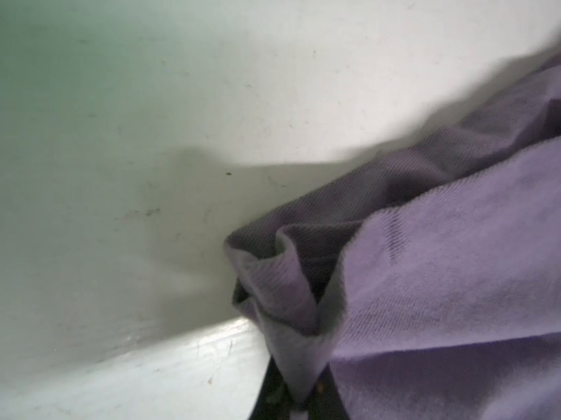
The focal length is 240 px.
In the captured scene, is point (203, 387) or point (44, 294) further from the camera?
point (203, 387)

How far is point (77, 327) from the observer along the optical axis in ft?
0.291

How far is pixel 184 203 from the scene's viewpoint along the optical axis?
91 millimetres

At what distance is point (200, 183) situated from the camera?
91 mm

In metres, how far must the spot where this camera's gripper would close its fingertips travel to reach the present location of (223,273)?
0.039

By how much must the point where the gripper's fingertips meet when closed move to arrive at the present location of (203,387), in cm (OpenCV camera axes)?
(-4.0, 2.5, 1.2)

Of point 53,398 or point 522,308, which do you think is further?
point 522,308

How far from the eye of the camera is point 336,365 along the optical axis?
0.378 ft

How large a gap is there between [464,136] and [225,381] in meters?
0.152

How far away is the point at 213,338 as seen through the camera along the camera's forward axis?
4.13 inches

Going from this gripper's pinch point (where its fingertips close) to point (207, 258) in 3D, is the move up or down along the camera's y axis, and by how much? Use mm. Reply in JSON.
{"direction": "up", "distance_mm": 31}

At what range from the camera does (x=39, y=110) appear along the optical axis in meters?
0.075

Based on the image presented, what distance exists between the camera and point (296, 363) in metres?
0.070

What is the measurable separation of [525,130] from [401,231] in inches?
3.21

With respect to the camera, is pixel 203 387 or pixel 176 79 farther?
pixel 203 387

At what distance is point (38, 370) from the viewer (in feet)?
0.287

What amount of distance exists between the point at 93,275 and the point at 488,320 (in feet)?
0.565

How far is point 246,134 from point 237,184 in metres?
0.018

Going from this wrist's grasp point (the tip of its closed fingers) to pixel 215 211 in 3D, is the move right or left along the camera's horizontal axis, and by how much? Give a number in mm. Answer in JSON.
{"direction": "left", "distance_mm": 32}

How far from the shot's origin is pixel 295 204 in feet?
0.327

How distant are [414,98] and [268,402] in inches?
4.98

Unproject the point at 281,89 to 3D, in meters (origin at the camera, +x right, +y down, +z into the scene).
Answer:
(0.001, -0.045, 0.092)

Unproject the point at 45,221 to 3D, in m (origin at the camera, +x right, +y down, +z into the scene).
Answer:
(-0.075, 0.003, 0.080)

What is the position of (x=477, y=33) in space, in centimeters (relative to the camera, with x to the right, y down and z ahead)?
(10.1, -8.4, 11.2)

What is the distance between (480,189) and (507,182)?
0.052 feet
